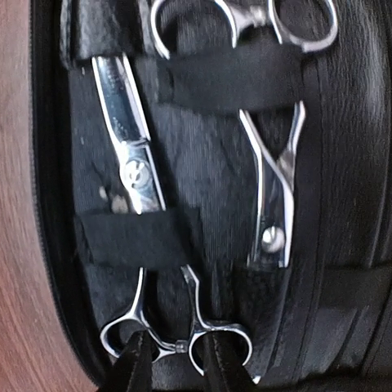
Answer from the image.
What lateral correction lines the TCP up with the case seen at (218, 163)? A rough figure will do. It's 1cm to the right.
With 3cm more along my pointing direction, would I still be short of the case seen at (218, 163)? no
